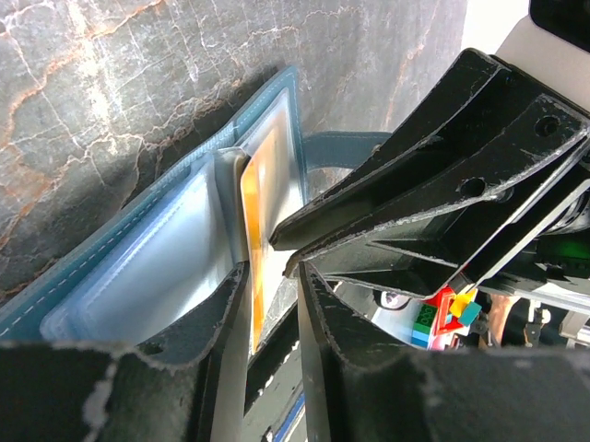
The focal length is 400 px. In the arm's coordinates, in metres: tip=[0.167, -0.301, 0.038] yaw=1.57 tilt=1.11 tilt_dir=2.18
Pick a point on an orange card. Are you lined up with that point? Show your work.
Orange card: pixel (254, 212)
Going straight down, the gripper lands at: (235, 260)
Offset right in the image ~ 0.007 m
Offset up in the image ~ 0.019 m
Image right, in the arm's axes = (cos(yaw), sin(yaw)) = (cos(1.57), sin(1.57)) = (0.001, 1.000)
Image up, in the arm's axes = (-sin(yaw), cos(yaw)) = (-1.000, 0.001)
Move = offset right * image right + offset up * image up = 0.007 * (0.001, 1.000) + 0.019 * (-1.000, 0.001) = (-0.019, 0.007) m
Goal = tip + move = (0.167, -0.301) + (-0.019, 0.007) = (0.148, -0.294) m
Distance to move = sqrt((-0.019)**2 + 0.007**2) = 0.02025 m
Lined up (within 0.02 m)? 0.02025 >= 0.02, so no
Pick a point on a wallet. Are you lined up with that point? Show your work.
Wallet: pixel (132, 267)
Going straight down, the gripper lands at: (235, 260)
Offset right in the image ~ -0.047 m
Offset up in the image ~ 0.016 m
Image right, in the arm's axes = (cos(yaw), sin(yaw)) = (cos(1.57), sin(1.57)) = (0.001, 1.000)
Image up, in the arm's axes = (-sin(yaw), cos(yaw)) = (-1.000, 0.001)
Move = offset right * image right + offset up * image up = -0.047 * (0.001, 1.000) + 0.016 * (-1.000, 0.001) = (-0.016, -0.047) m
Goal = tip + move = (0.167, -0.301) + (-0.016, -0.047) = (0.151, -0.348) m
Distance to move = sqrt((-0.016)**2 + (-0.047)**2) = 0.050 m
Lined up (within 0.02 m)? 0.050 >= 0.02, so no
